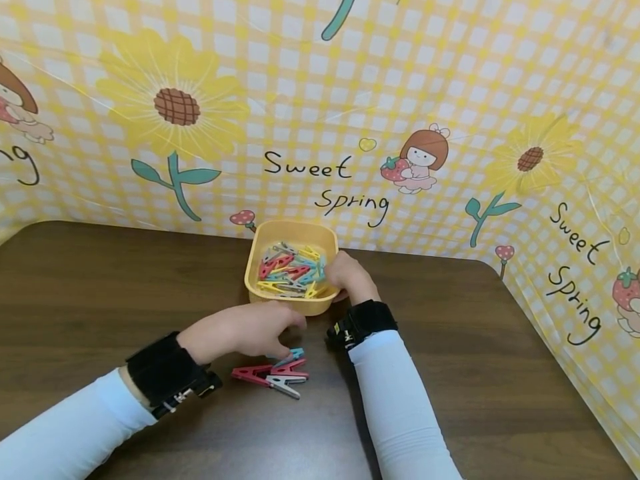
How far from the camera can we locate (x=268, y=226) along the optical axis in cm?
70.3

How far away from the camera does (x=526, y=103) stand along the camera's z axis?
51.0cm

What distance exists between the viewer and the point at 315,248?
73.1cm

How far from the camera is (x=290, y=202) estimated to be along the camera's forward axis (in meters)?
0.673

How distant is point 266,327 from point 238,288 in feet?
0.727

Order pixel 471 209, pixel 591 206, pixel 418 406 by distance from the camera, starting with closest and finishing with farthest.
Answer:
pixel 418 406 → pixel 591 206 → pixel 471 209

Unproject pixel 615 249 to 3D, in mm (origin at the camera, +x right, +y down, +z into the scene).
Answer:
(473, 17, 463)

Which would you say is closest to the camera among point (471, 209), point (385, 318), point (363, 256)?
point (385, 318)

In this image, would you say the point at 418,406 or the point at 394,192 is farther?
the point at 394,192

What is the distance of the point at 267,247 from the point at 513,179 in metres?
0.540

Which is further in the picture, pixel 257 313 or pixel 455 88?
pixel 455 88

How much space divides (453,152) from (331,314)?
0.406 m

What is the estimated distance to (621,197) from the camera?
0.466 metres

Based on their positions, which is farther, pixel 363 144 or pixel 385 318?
pixel 363 144

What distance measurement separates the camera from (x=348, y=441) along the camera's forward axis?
421 millimetres

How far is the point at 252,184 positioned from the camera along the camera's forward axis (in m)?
0.620

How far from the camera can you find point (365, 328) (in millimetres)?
452

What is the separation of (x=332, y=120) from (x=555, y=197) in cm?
49.1

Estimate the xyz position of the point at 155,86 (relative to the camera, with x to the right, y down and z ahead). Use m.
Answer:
(-0.217, -0.228, 0.469)

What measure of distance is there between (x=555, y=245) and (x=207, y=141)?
677 mm

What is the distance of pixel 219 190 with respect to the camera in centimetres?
62.2

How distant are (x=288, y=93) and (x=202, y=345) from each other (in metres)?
0.387

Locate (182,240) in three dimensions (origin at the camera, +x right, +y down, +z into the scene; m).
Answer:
(-0.283, 0.000, 0.724)
